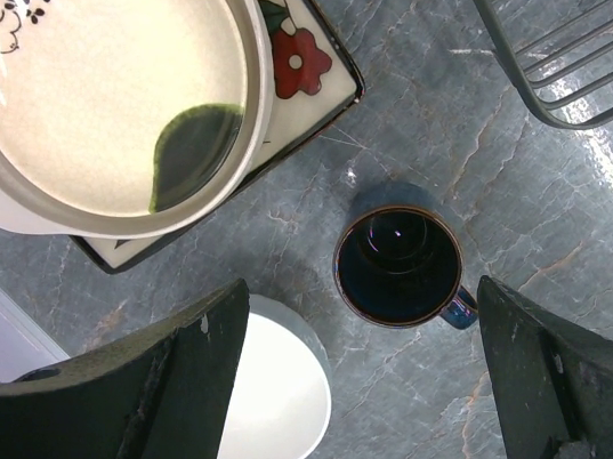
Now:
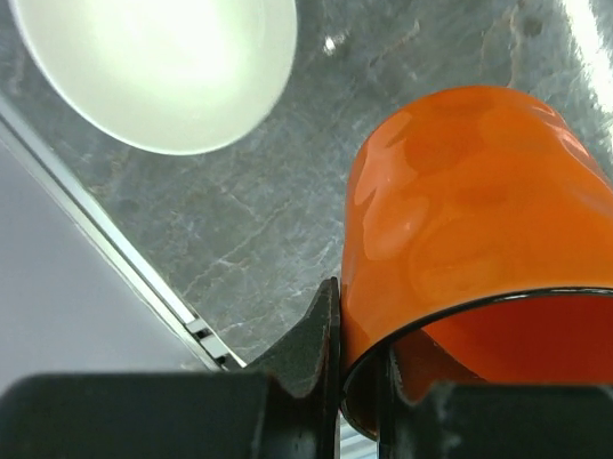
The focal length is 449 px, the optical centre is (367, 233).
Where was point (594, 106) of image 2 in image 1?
hidden
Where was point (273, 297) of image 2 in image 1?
out of view
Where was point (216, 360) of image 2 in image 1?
out of view
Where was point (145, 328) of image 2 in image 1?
out of view
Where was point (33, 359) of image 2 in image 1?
out of view
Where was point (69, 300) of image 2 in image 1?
out of view
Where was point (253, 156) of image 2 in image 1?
hidden
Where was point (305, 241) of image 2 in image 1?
out of view
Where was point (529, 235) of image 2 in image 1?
out of view
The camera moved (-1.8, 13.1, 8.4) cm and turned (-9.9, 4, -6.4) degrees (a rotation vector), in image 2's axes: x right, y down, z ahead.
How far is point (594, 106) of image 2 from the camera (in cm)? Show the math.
Same point in image 1: hidden, so can't triangulate
Depth by eye ≈ 25.8 cm
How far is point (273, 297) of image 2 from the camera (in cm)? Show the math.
Same point in image 1: out of view, so can't triangulate
Depth by eye ≈ 32.4 cm
